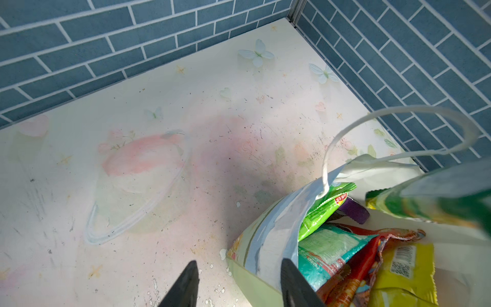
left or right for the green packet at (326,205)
right
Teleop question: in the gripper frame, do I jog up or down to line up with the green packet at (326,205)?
down
